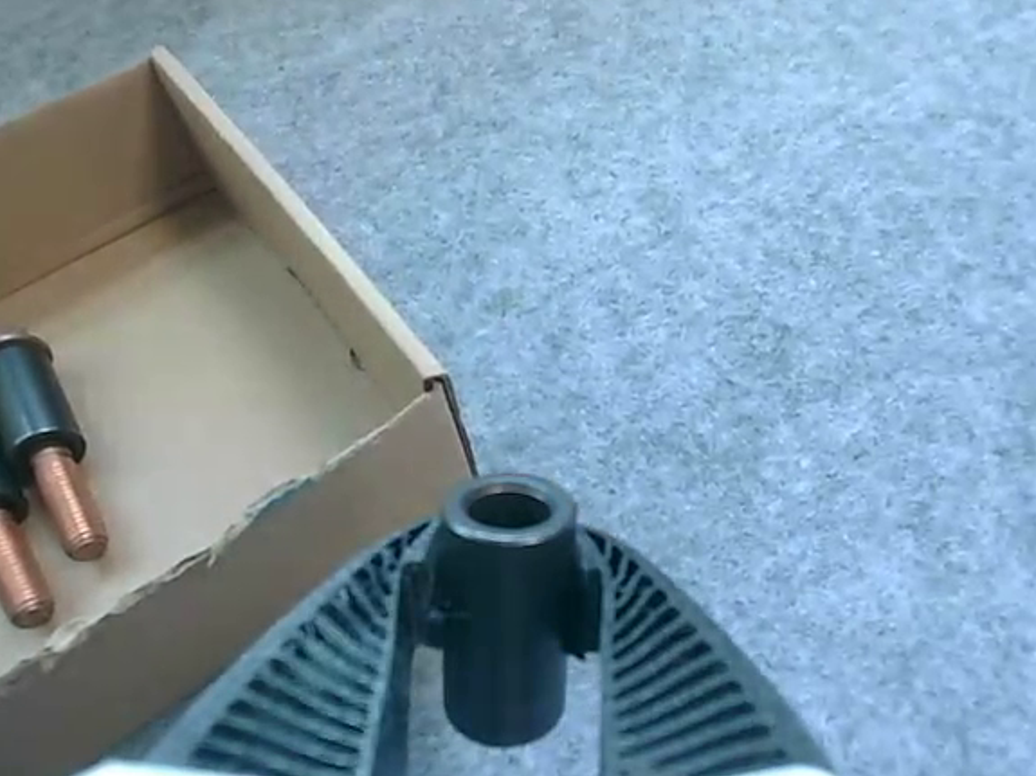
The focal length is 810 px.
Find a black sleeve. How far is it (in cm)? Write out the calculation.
Position in the image: (503, 656)
Edges: (509, 476), (509, 746)
Apparent size = 746 - 476 = 270 px
Actual size ≈ 4.1 cm
Distance = focal length · actual size / apparent size = 810 · 4.1 / 270 = 12.3 cm
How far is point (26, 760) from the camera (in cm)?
15.8
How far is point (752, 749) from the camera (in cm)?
8.2
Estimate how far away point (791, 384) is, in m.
0.21
